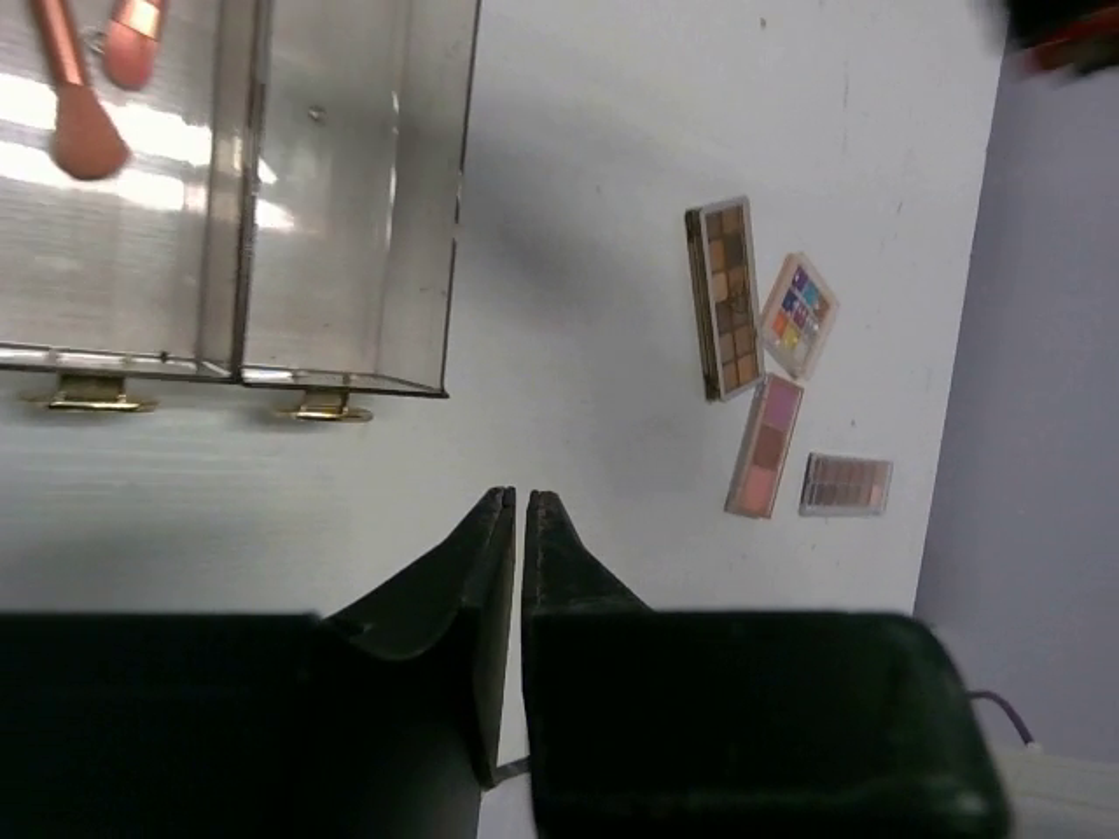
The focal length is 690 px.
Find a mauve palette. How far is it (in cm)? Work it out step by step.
Pixel: (847, 485)
Opposite edges: (843, 515), (848, 456)
Apparent size = √((848 - 843)² + (515 - 456)²) = 59 px
True size ≈ 5.3 cm
Depth = focal length · true size / apparent size = 690 · 5.3 / 59 = 62.0 cm
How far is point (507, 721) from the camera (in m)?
0.05
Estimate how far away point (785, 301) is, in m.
0.50
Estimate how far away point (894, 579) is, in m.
0.70
